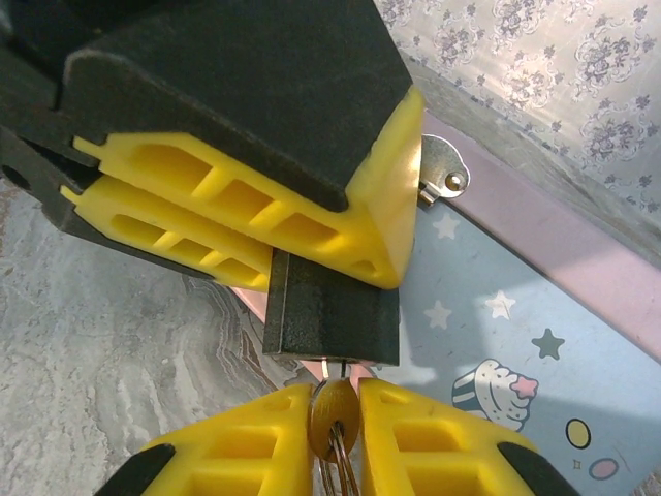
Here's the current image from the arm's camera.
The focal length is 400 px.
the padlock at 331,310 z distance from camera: 8.1 centimetres
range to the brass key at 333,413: 8.0 centimetres
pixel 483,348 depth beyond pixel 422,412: 2.5 centimetres
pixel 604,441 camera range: 8.9 centimetres
